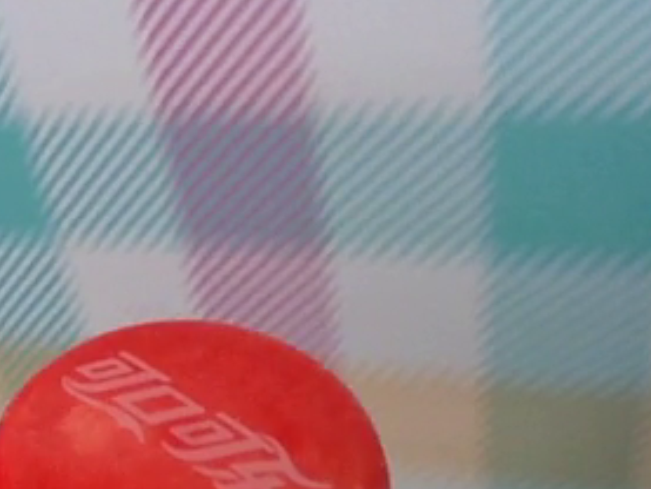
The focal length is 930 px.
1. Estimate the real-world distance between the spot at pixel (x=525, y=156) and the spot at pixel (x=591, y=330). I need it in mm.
about 114 millimetres
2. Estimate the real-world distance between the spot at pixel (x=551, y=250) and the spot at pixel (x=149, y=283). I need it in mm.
about 238 millimetres
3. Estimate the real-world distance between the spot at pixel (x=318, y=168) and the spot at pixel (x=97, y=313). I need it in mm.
about 195 millimetres
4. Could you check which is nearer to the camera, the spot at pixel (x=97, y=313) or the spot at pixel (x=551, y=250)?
the spot at pixel (x=551, y=250)
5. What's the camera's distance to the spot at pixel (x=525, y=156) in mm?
about 483 millimetres
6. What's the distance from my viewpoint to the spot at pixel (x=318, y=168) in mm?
about 508 millimetres
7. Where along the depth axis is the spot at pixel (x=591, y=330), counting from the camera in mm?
about 535 millimetres
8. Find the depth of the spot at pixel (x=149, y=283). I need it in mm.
about 578 millimetres
